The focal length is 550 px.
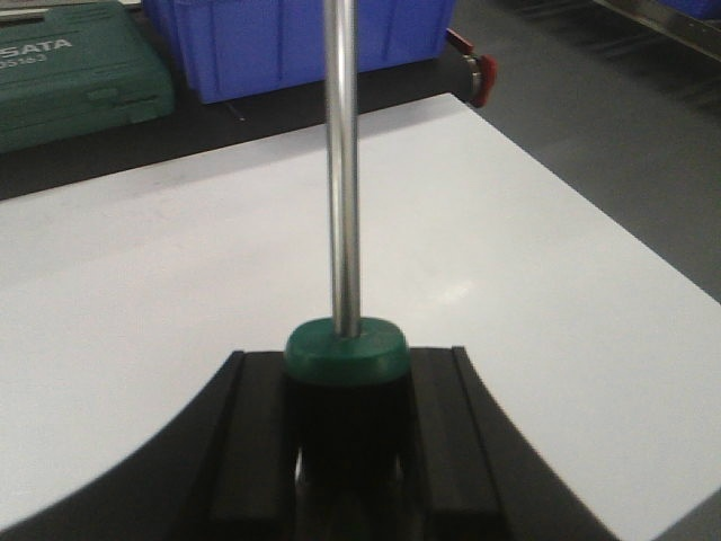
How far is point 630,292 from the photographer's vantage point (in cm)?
66.0

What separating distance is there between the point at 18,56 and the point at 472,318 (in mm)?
678

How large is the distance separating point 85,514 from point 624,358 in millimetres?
620

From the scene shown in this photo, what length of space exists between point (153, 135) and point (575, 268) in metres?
0.589

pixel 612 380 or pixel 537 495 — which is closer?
pixel 537 495

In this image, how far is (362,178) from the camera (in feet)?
2.522

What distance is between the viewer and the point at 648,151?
2157mm

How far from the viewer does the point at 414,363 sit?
9.8 cm

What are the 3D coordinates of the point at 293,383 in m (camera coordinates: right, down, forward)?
(-0.009, 0.023, 0.094)

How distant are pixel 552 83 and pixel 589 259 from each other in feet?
6.716

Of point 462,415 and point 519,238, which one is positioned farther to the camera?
point 519,238

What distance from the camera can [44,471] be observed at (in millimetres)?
470

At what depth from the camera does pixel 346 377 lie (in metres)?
0.092

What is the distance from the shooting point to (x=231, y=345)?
574mm

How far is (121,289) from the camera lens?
61.9 centimetres

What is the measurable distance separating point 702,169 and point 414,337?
6.503 ft

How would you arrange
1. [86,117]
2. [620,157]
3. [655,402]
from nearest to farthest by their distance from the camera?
[655,402] → [86,117] → [620,157]

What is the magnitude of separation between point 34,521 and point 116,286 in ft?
1.972

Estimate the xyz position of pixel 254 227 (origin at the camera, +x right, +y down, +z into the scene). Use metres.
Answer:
(-0.121, -0.023, 0.706)

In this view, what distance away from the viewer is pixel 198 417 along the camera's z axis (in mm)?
84

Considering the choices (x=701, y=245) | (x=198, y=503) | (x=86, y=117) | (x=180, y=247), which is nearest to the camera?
(x=198, y=503)

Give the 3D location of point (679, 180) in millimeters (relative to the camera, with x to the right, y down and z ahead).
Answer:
(1197, -231, 2026)
